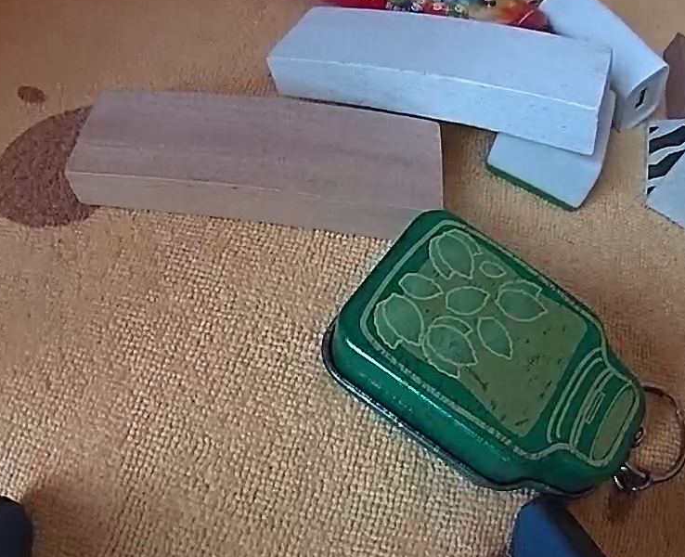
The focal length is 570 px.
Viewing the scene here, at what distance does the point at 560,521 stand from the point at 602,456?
15 millimetres

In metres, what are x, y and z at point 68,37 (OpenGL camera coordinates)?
(-0.092, 0.087, -0.171)

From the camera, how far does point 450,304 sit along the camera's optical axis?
0.111 m

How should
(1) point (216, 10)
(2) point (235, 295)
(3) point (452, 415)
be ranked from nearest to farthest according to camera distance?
(3) point (452, 415) < (2) point (235, 295) < (1) point (216, 10)

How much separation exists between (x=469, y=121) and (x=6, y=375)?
127 millimetres

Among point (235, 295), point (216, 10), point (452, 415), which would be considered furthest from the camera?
point (216, 10)

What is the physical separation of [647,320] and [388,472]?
8.2cm

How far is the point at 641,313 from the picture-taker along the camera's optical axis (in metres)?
0.138

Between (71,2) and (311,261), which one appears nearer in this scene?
(311,261)

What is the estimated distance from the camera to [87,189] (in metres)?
0.131

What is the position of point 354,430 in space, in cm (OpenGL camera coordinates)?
(0.3, -3.1, -11.6)

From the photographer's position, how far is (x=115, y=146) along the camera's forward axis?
0.426 ft

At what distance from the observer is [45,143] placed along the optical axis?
0.480 feet

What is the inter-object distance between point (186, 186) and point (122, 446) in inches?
2.39

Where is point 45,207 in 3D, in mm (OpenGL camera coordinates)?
(-77, 20, -135)

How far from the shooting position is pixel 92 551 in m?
0.097

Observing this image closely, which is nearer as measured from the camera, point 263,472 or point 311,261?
point 263,472

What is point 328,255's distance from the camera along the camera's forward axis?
0.136 m

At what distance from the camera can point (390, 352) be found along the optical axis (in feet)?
0.343

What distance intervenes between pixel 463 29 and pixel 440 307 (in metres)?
0.080

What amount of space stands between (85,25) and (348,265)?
0.133m

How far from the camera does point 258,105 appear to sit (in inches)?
5.45

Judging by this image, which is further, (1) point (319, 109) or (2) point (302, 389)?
(1) point (319, 109)
